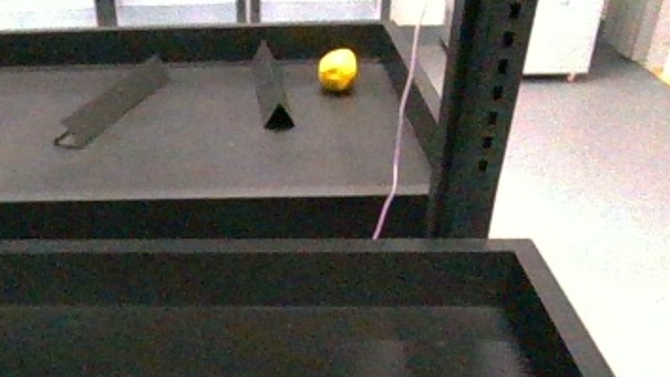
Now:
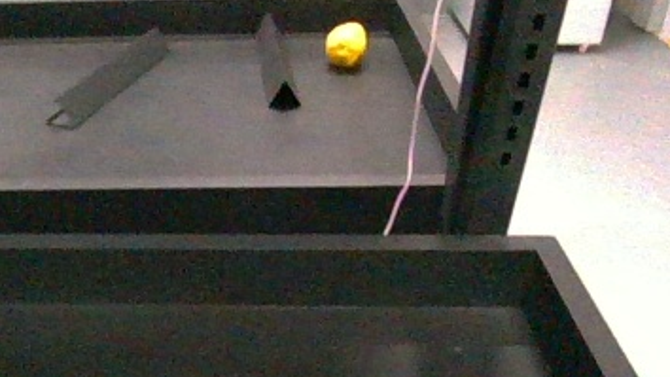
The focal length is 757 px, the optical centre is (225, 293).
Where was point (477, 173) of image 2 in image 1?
[457, 180]
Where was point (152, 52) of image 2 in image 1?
[153, 78]
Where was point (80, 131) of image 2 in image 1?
[85, 150]
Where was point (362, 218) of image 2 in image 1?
[352, 226]
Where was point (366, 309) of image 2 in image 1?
[356, 309]
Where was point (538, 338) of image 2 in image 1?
[517, 333]
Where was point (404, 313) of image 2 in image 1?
[391, 313]
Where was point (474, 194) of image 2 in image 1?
[454, 201]
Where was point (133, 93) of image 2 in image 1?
[135, 116]
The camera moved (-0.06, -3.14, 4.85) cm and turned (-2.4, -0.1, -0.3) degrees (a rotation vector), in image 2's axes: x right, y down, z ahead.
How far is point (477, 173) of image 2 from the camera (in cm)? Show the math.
Same point in image 1: (457, 180)
Lens distortion: small
Without the rotation = (457, 180) rotated by (2.4, 0.1, 0.3) degrees = (461, 149)
Shift in y = 149 - 173 = -24 px
Pixels from centre = 149 - 293 = -144 px
Depth = (focal length · move down - pixels from centre · move ahead) / shift = (757 · (-3.14) - (-144) · 4.85) / (-24) = (-2376.98 - (-698.4)) / (-24) = -1678.58 / (-24) = 69.9 cm
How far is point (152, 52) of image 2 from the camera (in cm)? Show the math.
Same point in image 1: (153, 78)
Lens distortion: small
Without the rotation = (153, 78) rotated by (2.4, 0.1, 0.3) degrees = (155, 43)
Shift in y = 43 - 52 = -9 px, too small to triangulate
Depth by eye ≈ 128.8 cm
